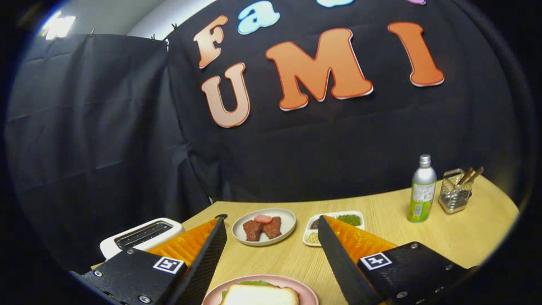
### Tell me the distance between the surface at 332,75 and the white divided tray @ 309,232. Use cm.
Somewhere around 61.2 centimeters.

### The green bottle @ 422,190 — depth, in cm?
Maybe 29.7 centimeters.

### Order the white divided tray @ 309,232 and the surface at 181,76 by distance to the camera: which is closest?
The white divided tray @ 309,232, I think.

